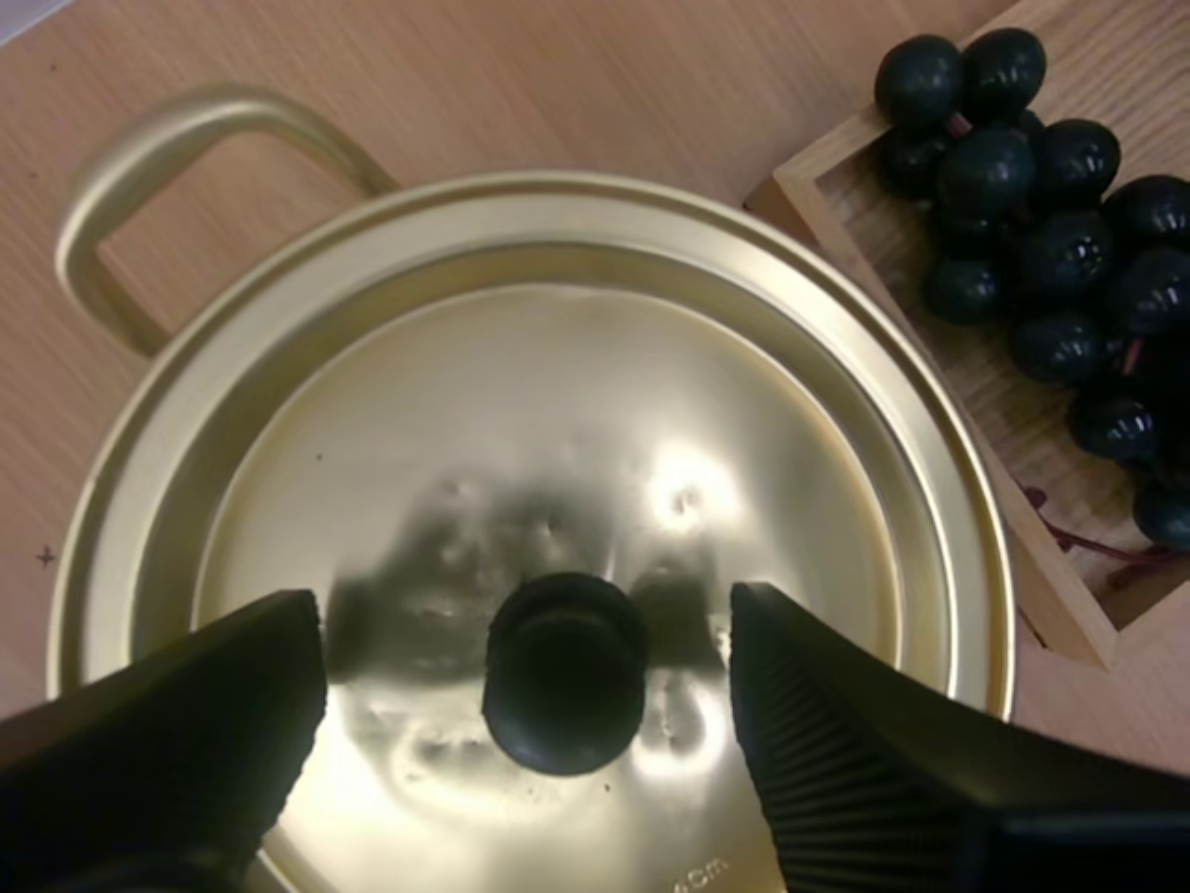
The real width of the black knob @ (x=568, y=642) is roughly 2.3 cm.
The actual distance between the pot @ (x=486, y=386) and the black knob @ (x=568, y=642) is close to 5.1 cm.
